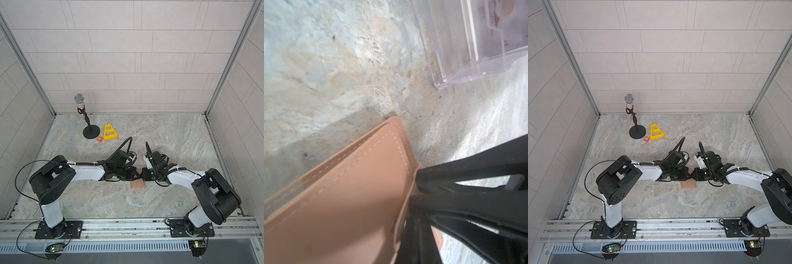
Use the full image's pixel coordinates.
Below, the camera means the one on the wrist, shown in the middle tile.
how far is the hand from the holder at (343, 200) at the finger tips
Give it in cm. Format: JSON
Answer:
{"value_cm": 4.4}
